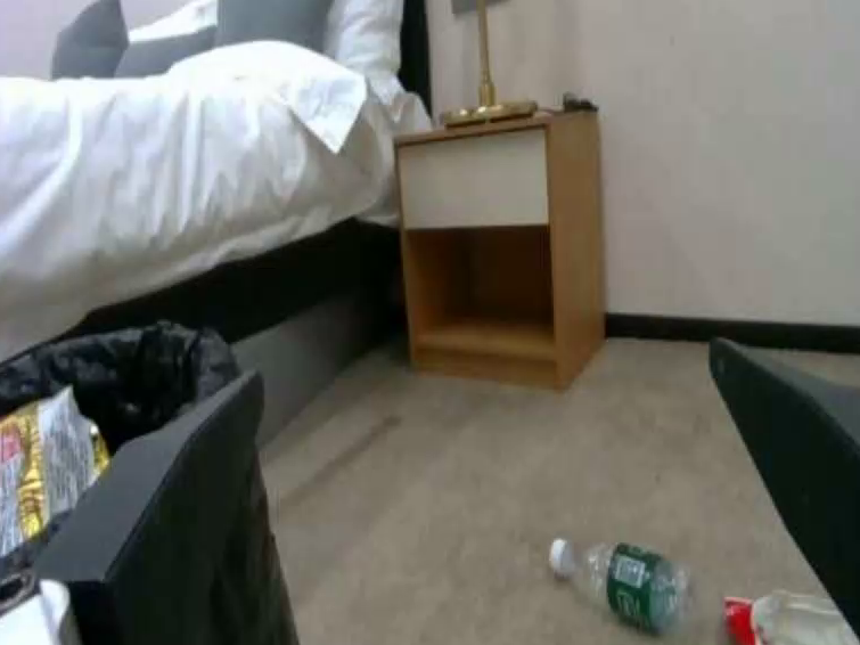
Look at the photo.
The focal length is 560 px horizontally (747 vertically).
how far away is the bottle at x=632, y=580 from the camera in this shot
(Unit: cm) 62 centimeters.
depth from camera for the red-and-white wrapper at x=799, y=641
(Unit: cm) 55 centimeters.
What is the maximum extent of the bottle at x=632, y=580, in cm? 17 centimeters.
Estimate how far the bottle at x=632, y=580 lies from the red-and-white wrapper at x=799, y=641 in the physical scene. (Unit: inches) 6 inches.
